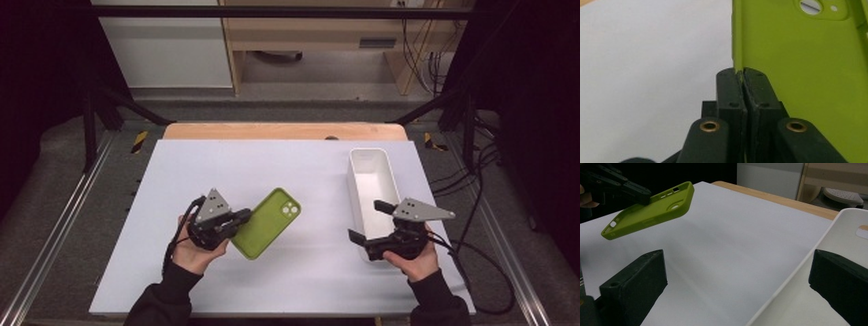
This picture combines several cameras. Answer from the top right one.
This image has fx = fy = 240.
Operator: i need the depth for the lime-green silicone phone case at (812,79)
Robot: About 10.8 centimetres.
Operator: How far does the point at (612,75) lie from the point of view of this shot?
Robot: About 27.2 centimetres.
Operator: The point at (705,126) — depth?
Robot: About 7.0 centimetres.
Operator: Which one's nearer, the point at (663,107) or the point at (595,23)?
Robot: The point at (663,107).
Operator: Find the distance between the point at (785,11) and the camera.
Robot: About 12.7 centimetres.
Operator: How far off is the point at (674,91) from whoever took this picture?
Robot: About 25.7 centimetres.
